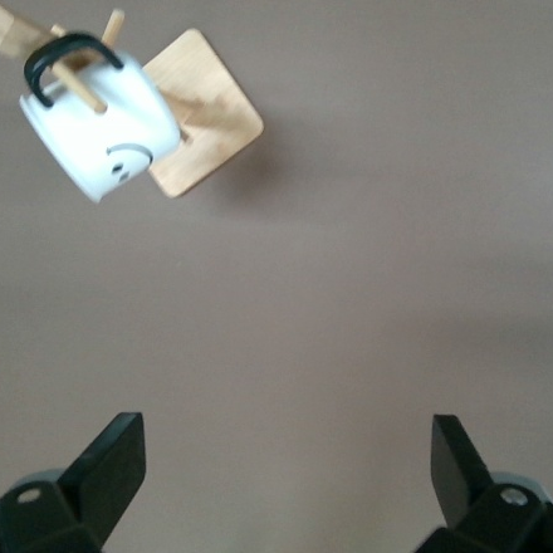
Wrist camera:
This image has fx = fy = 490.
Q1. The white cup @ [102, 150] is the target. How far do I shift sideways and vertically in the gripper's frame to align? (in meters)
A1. 0.148 meters left, 0.123 meters up.

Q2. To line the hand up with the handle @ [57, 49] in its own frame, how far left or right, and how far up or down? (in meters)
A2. 0.167 meters left, 0.187 meters up.

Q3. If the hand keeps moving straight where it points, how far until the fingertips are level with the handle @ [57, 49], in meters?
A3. About 0.178 meters.

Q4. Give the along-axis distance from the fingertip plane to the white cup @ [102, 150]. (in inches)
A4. About 7.9 inches.

